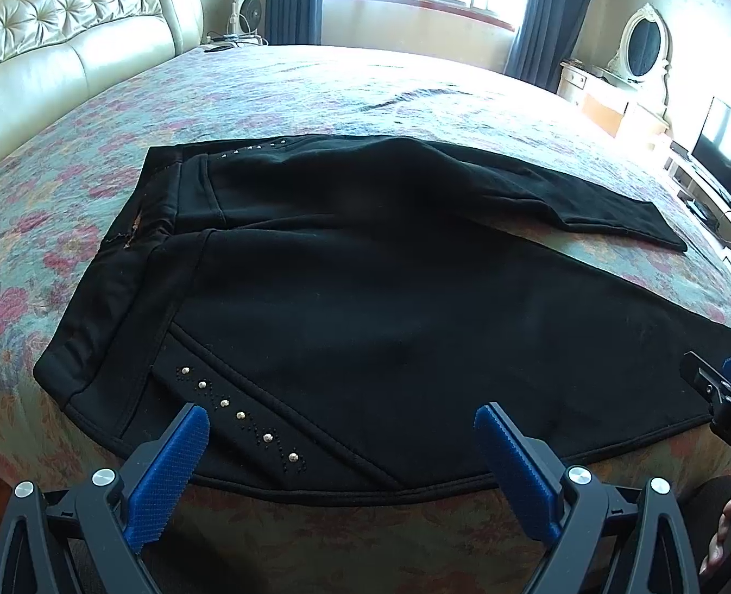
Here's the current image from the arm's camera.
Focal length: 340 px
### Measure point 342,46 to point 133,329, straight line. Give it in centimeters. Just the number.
308.7

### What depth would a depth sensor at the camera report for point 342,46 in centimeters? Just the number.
232.3

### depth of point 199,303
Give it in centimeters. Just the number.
21.0

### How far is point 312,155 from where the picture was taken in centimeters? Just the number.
30.6

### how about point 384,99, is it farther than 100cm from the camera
Nope.

